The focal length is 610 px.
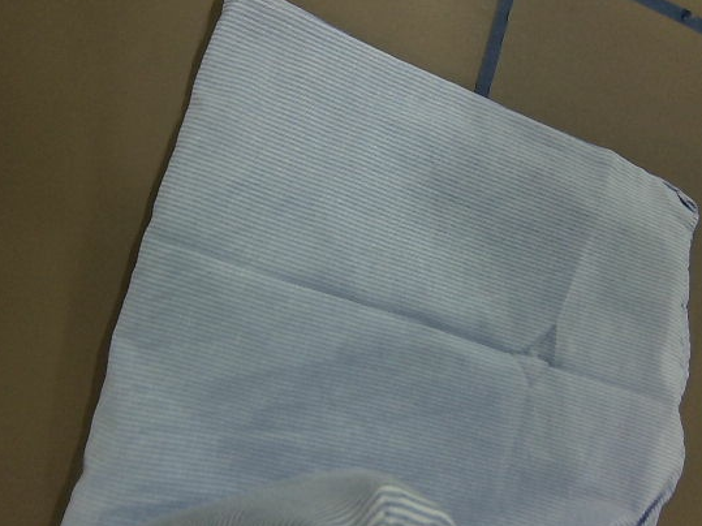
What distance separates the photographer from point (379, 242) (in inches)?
12.58

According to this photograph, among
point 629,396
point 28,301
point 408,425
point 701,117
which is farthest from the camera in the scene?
point 701,117

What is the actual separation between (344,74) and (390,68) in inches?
1.04

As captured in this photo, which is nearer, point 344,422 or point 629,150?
point 344,422

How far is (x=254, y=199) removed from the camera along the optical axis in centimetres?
30.9

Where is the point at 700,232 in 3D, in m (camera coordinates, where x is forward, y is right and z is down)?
(0.400, 0.225, -0.020)

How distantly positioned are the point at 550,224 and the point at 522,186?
0.092 feet

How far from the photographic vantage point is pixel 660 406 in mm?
382

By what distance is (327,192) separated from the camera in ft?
1.04

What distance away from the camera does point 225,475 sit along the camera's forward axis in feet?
1.01

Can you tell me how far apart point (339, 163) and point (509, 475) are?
20.2 centimetres

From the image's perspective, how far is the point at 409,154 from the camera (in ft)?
1.08

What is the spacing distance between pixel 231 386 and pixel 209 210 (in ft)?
0.29

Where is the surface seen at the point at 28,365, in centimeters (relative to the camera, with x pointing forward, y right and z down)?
(28.0, -15.2, 4.8)

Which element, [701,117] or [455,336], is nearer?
[455,336]

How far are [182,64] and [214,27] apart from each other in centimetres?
2.5

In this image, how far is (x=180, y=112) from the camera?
297mm

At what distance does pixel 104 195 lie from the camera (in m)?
0.29

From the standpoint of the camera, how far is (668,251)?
0.38 m

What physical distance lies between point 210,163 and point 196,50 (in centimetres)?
5.7

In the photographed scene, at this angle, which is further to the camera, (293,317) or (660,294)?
(660,294)

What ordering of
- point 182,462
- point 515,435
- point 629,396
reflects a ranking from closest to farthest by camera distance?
point 182,462, point 515,435, point 629,396

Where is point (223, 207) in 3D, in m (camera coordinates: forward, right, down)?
(0.304, -0.065, -0.028)
